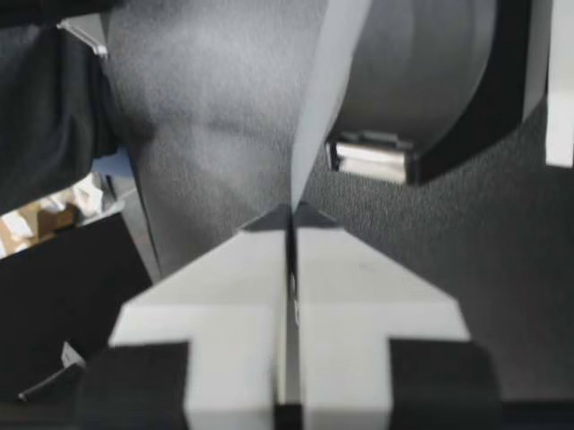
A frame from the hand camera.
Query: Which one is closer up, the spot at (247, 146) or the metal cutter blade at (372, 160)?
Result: the metal cutter blade at (372, 160)
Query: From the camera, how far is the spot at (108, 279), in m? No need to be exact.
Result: about 1.94 m
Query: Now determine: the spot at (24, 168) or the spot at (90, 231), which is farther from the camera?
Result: the spot at (90, 231)
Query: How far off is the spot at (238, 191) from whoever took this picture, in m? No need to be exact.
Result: about 0.34 m
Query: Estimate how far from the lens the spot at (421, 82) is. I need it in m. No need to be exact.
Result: about 0.16 m
